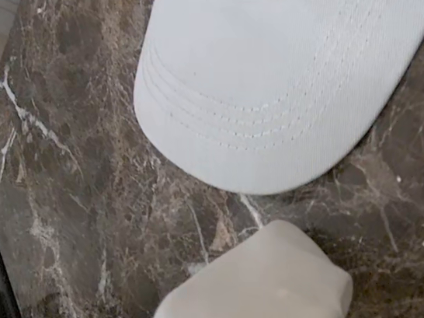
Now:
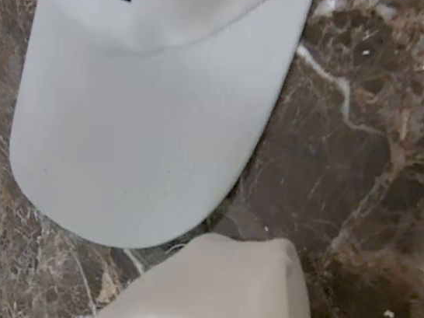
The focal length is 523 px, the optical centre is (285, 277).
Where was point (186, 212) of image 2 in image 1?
[311, 161]
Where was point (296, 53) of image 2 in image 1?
out of view
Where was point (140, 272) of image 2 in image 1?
[256, 223]
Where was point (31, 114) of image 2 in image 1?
[157, 61]
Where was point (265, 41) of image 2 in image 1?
out of view
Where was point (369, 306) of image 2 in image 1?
out of view
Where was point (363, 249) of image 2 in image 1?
out of view
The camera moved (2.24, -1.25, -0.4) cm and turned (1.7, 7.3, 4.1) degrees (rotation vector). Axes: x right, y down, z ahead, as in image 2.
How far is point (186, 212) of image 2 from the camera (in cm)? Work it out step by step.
In image 1: (311, 161)
Lens distortion: small, but non-square pixels can throw off triangulation
Depth ≈ 21.8 cm
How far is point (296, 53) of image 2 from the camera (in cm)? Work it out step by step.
In image 1: out of view, so can't triangulate
Depth ≈ 19.7 cm
